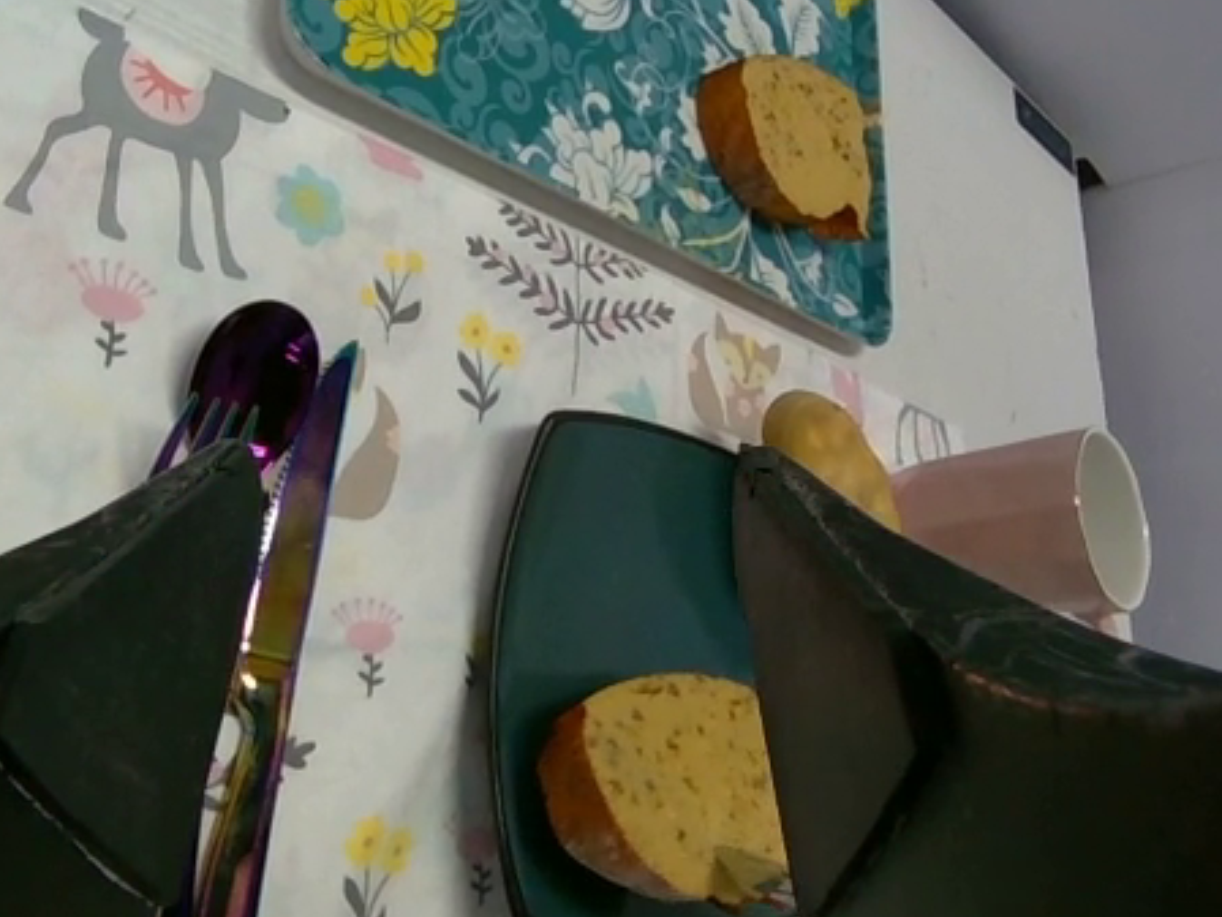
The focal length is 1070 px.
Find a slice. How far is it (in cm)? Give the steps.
Position in the image: (657, 765)
Edge pixels: (637, 678), (678, 900)
Size in pixels = sqrt((678 - 637)^2 + (900 - 678)^2) = 226 px
True size: about 7.1 cm
Depth = focal length * true size / size in pixels = 1070 * 7.1 / 226 = 33.6 cm
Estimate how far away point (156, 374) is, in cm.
30.8
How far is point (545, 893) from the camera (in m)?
0.333
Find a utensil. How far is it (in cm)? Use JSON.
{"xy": [259, 703], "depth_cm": 30.7}
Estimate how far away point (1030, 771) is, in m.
0.059
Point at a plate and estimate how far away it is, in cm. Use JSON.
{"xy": [616, 580], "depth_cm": 39.2}
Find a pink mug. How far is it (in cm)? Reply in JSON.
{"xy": [1038, 515], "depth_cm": 47.3}
